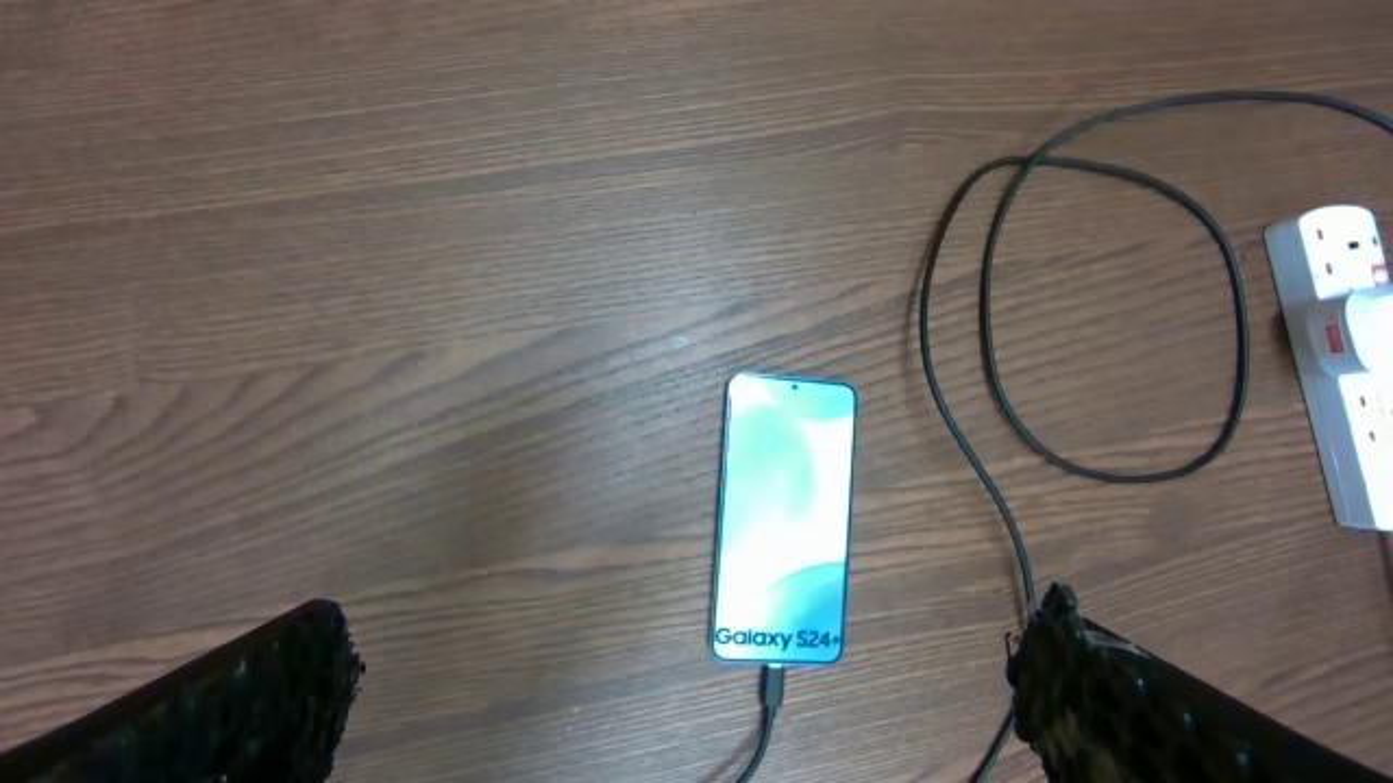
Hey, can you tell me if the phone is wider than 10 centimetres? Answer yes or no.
no
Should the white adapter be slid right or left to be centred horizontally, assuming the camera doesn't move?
left
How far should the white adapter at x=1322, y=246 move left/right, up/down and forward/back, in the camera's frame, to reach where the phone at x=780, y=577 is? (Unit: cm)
left 35.0; down 19.5; back 5.2
